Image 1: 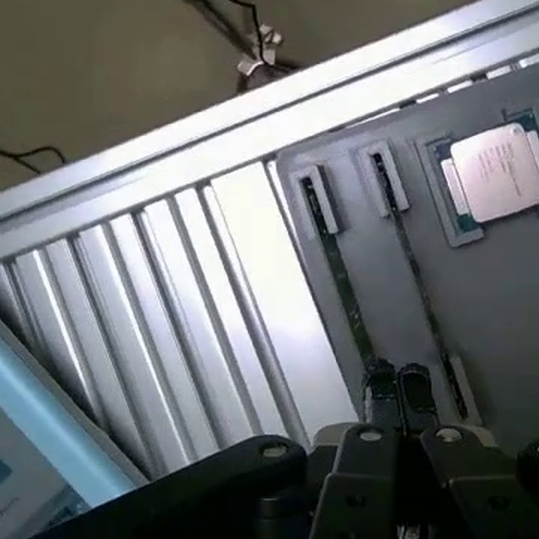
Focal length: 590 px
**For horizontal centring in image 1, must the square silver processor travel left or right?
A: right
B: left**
B

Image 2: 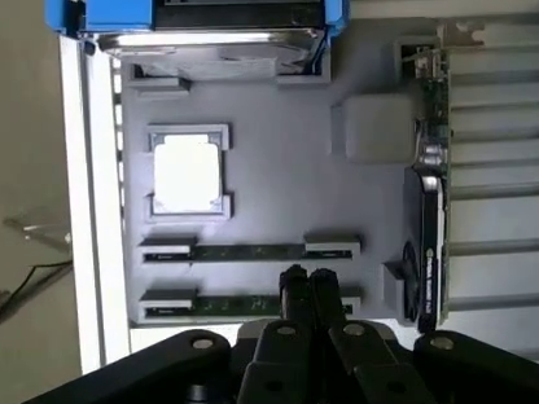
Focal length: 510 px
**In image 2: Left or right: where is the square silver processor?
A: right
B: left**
B

